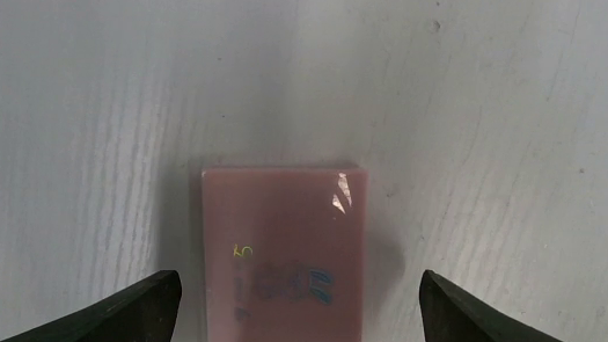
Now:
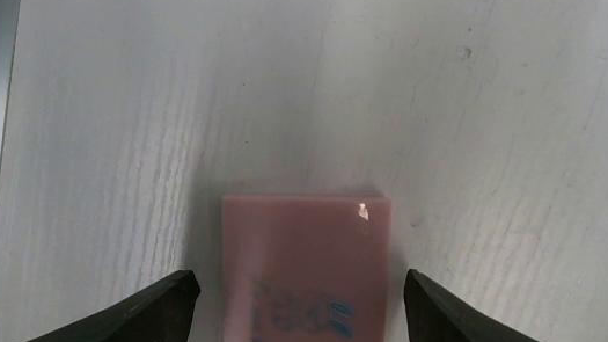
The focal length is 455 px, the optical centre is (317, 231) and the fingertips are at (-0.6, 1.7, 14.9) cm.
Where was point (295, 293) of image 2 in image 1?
[276, 263]
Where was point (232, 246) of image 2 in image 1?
[212, 218]
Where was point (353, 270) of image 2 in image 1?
[332, 239]
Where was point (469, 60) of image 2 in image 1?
[438, 34]
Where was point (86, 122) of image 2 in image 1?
[61, 99]
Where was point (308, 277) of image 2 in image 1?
[289, 247]
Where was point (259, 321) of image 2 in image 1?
[242, 291]
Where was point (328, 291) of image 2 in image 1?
[308, 260]
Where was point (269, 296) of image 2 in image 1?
[250, 266]
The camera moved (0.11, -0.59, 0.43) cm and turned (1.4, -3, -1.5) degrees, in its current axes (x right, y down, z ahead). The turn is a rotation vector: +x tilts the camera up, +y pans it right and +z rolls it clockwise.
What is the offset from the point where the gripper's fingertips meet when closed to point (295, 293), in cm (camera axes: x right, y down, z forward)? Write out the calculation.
Same point in image 1: (276, 263)
Lens distortion: small
Corrected for the turn = (276, 263) rotated by (-1.4, 3, 1.5) degrees = (299, 273)
Shift in y = 273 - 293 = -20 px
Pixels from centre = 273 - 231 = 42 px
Depth = (focal length * move down - pixels from centre * move ahead) / shift = (455 * (-0.59) - 42 * 0.43) / (-20) = (-268.45 - 18.06) / (-20) = -286.51 / (-20) = 14.3 cm
Right of the camera = (x - centre x) * depth / focal length = (295 - 317) * 14.3 / 455 = -0.7 cm
Down from the camera = (y - centre y) * depth / focal length = (293 - 231) * 14.3 / 455 = 1.9 cm
Offset = (right, down, depth) - fingertips = (-0.7, 1.9, 14.3) - (-0.6, 1.7, 14.9) = (-0.1, 0.2, -0.6) cm
Between the fingers? yes
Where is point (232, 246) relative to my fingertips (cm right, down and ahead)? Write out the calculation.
Same point in image 1: (212, 218)
Lens distortion: small
Corrected for the turn = (212, 218) rotated by (-1.4, 3, 1.5) degrees = (237, 227)
Shift in y = 227 - 246 = -19 px
Pixels from centre = 227 - 231 = -4 px
Depth = (focal length * move down - pixels from centre * move ahead) / shift = (455 * (-0.59) - (-4) * 0.43) / (-19) = (-268.45 - (-1.72)) / (-19) = -266.73 / (-19) = 14.0 cm
Right of the camera = (x - centre x) * depth / focal length = (232 - 317) * 14.0 / 455 = -2.6 cm
Down from the camera = (y - centre y) * depth / focal length = (246 - 231) * 14.0 / 455 = 0.5 cm
Offset = (right, down, depth) - fingertips = (-2.6, 0.5, 14.0) - (-0.6, 1.7, 14.9) = (-2.0, -1.2, -0.9) cm
Between the fingers? maybe
